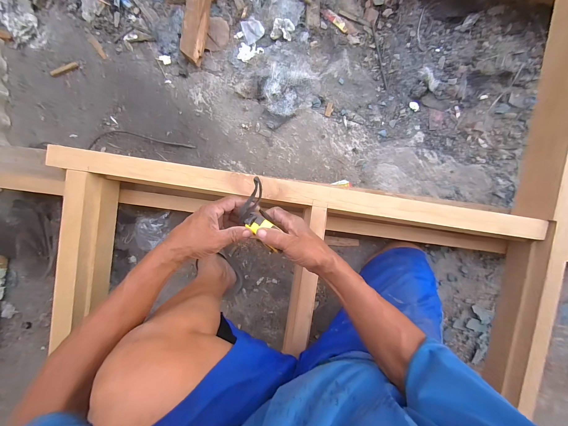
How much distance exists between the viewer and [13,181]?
2.099 feet

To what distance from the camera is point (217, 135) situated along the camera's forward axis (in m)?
0.69

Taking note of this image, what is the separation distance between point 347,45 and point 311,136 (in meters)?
0.28

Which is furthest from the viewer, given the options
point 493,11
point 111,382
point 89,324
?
point 493,11

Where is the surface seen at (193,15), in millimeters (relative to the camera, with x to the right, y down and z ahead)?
(-231, -507, 633)

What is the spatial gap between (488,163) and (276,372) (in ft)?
2.68

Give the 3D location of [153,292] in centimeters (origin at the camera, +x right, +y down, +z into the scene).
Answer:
(-18.9, 11.4, 35.7)

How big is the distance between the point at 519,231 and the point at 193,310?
0.67 m

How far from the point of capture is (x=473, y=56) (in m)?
0.71

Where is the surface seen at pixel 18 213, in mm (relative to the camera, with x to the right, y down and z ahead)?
(-728, 1, 677)

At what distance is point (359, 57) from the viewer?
706 mm

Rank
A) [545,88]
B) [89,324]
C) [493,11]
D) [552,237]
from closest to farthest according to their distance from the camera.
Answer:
[89,324] < [552,237] < [545,88] < [493,11]

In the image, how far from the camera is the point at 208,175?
1.728 ft

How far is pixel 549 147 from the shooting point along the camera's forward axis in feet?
1.85

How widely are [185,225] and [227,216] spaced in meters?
0.09

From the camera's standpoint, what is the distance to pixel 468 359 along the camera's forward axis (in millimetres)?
758

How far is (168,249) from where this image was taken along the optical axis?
0.36 metres

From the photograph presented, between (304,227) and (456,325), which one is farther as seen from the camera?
(456,325)

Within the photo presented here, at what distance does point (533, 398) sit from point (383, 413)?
0.56 m

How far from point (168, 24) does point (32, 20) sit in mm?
367

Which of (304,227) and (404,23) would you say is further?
(404,23)

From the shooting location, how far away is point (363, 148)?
705 millimetres
